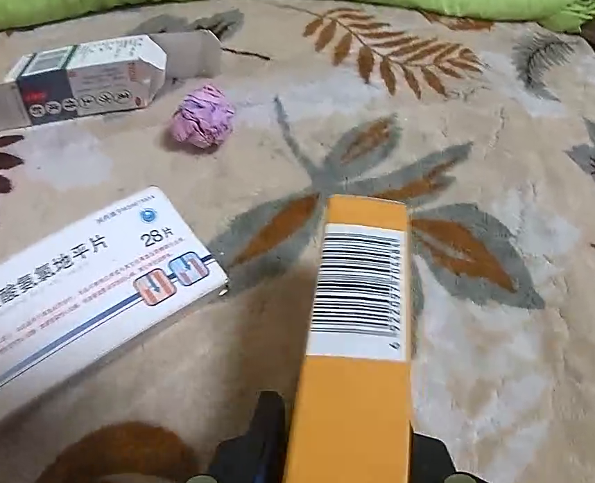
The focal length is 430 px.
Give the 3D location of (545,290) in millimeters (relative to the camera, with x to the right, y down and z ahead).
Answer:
(113, 20, 171)

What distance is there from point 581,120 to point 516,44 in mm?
141

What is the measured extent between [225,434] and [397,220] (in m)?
0.08

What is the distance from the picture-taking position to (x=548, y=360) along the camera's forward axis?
0.483ft

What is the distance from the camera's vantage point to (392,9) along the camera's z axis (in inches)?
14.16

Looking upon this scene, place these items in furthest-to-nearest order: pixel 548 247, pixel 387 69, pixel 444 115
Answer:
1. pixel 387 69
2. pixel 444 115
3. pixel 548 247

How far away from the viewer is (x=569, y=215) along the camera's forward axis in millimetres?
206

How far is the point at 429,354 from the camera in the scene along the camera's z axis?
5.74 inches

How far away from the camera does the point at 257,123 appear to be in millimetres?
213

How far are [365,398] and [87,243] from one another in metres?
0.11

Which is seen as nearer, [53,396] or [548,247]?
[53,396]

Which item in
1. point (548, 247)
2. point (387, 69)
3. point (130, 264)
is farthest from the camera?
point (387, 69)

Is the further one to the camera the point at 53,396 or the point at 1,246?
the point at 1,246

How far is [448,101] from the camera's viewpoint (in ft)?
0.83

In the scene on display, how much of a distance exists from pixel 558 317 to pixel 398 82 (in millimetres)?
181

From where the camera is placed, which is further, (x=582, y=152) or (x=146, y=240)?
(x=582, y=152)

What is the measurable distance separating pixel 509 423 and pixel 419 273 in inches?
2.78

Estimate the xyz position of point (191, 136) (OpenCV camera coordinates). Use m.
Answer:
(-0.049, -0.049, 0.190)

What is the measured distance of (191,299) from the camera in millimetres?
137

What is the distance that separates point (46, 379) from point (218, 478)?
66 mm

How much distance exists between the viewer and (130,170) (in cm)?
18.5

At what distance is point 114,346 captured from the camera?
120mm

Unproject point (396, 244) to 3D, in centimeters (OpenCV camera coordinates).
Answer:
(2.7, 0.1, 11.3)
